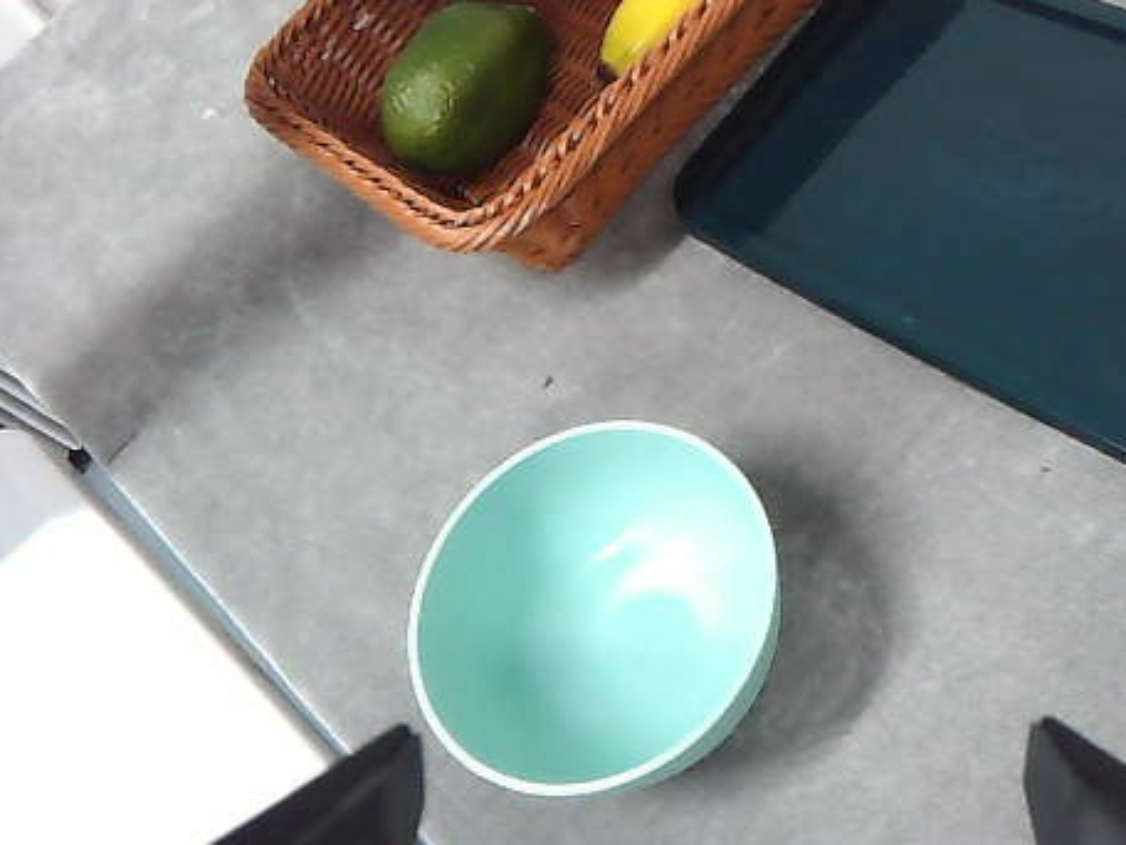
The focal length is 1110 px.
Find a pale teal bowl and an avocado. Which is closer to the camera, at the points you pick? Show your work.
Pale teal bowl: pixel (596, 599), depth ≈ 39.8 cm
Avocado: pixel (465, 85), depth ≈ 47.8 cm
Depths: 39.8 < 47.8
Answer: pale teal bowl
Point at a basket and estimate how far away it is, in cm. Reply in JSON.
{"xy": [601, 134], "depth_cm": 41.0}
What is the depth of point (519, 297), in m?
0.476
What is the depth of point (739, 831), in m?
0.349
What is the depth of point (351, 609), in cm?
43.2
